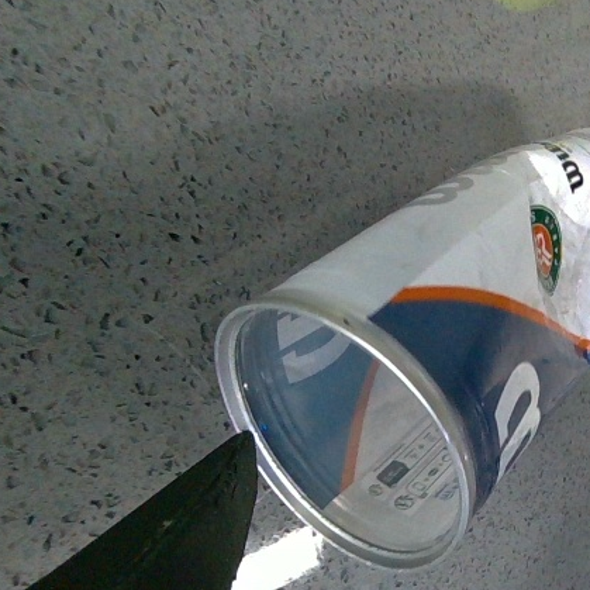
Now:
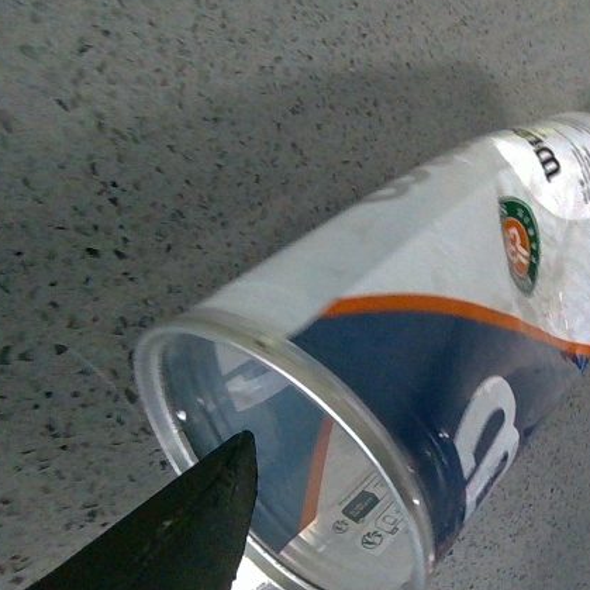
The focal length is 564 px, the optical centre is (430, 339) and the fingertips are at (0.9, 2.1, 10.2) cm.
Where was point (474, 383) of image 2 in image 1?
[510, 365]
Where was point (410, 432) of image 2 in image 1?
[463, 401]
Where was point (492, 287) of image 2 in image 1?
[524, 285]
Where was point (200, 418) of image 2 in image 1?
[260, 388]
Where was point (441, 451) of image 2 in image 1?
[484, 419]
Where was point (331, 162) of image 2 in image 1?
[370, 165]
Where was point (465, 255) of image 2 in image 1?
[503, 255]
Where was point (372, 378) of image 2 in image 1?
[434, 354]
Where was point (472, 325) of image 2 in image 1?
[508, 316]
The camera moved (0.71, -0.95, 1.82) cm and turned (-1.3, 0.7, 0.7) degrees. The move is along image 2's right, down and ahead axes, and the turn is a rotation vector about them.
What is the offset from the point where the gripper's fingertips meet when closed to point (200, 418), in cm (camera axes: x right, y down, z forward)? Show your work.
Same point in image 1: (260, 388)
Lens distortion: small
With the camera's turn undone = (260, 388) rotated by (1.3, -0.7, -0.7) degrees = (253, 377)
Shift in x = 253 - 200 = 53 px
Pixels from centre = 253 - 430 = -177 px
Depth = (focal length * move right - pixels from centre * move ahead) / shift = (564 * 0.71 - (-177) * 1.82) / 53 = (400.44 - (-322.14)) / 53 = 722.58 / 53 = 13.6 cm
Right of the camera = (x - centre x) * depth / focal length = (200 - 430) * 13.6 / 564 = -5.5 cm
Down from the camera = (y - centre y) * depth / focal length = (418 - 339) * 13.6 / 564 = 1.9 cm
From the fingertips = (right, down, depth) - fingertips = (-5.5, 1.9, 13.6) - (0.9, 2.1, 10.2) = (-6.4, -0.2, 3.4) cm
Between the fingers? no
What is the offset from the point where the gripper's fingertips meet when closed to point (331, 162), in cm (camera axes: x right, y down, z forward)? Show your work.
Same point in image 1: (370, 165)
Lens distortion: small
With the camera's turn undone = (370, 165) rotated by (1.3, -0.7, -0.7) degrees = (360, 151)
Shift in x = 360 - 331 = 29 px
Pixels from centre = 360 - 430 = -70 px
Depth = (focal length * move right - pixels from centre * move ahead) / shift = (564 * 0.71 - (-70) * 1.82) / 29 = (400.44 - (-127.4)) / 29 = 527.84 / 29 = 18.2 cm
Right of the camera = (x - centre x) * depth / focal length = (331 - 430) * 18.2 / 564 = -3.2 cm
Down from the camera = (y - centre y) * depth / focal length = (162 - 339) * 18.2 / 564 = -5.7 cm
From the fingertips = (right, down, depth) - fingertips = (-3.2, -5.7, 18.2) - (0.9, 2.1, 10.2) = (-4.1, -7.8, 8.0) cm
Between the fingers? no
